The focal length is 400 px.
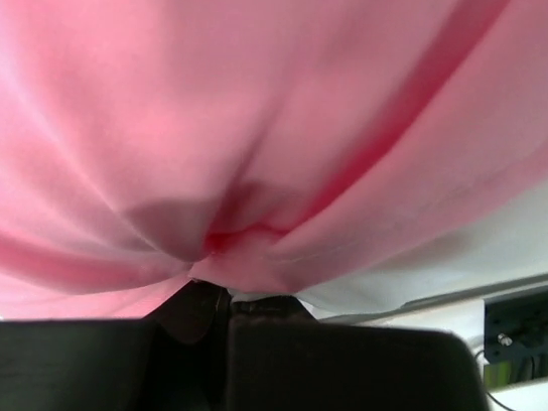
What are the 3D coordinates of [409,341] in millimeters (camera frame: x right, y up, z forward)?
(11, -11, 33)

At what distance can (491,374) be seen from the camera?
42.3 centimetres

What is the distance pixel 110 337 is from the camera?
3.2cm

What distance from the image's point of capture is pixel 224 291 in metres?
0.096

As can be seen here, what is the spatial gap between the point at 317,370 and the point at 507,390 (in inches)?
20.07

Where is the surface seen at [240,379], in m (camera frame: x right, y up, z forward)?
(-0.003, -0.014, 0.031)

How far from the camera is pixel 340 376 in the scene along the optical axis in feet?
0.103

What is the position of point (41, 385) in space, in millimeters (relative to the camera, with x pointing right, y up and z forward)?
(-18, -14, 30)

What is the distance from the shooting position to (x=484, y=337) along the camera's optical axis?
0.403 metres

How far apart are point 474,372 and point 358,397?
1.0cm

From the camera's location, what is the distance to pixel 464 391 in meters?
0.031

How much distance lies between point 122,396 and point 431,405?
0.024 metres

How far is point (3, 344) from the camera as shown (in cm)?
3.2

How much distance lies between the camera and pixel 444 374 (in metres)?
0.032

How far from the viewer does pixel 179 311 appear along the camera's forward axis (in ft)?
0.270
